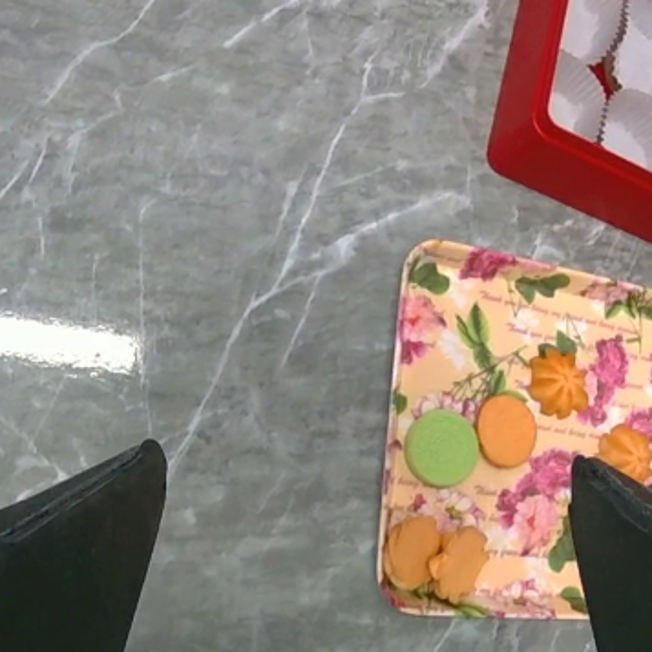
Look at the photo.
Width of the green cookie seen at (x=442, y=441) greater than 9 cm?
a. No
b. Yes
a
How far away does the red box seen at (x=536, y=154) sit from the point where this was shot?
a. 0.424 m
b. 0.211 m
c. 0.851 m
a
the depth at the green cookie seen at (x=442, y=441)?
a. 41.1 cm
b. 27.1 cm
a
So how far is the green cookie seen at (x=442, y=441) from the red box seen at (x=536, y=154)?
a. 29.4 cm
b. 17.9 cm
b
